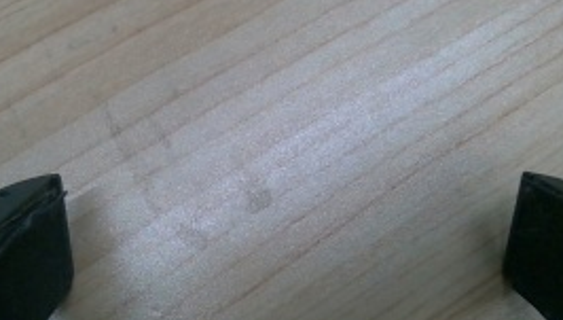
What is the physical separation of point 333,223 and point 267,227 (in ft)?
0.047

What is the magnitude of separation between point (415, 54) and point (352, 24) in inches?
0.66

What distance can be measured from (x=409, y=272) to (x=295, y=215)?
27 mm

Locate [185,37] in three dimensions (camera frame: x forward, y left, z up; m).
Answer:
(0.111, 0.024, 0.030)

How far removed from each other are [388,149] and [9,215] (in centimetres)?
7.8

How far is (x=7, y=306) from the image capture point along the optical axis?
0.065m

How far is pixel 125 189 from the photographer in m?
0.100

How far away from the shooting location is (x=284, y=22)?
114 mm

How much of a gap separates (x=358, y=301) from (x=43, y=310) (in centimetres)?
6.2

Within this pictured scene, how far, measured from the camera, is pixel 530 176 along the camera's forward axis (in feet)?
0.278

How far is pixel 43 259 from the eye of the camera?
0.246 feet

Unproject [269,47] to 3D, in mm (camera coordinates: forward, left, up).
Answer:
(112, 3, 27)

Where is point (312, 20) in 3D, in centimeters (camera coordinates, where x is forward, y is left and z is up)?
(11.5, -0.7, 3.4)

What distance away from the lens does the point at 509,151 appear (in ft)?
0.357

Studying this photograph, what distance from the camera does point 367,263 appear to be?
0.328 ft

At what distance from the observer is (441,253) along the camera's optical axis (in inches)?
4.00

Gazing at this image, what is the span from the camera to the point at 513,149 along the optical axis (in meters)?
0.109
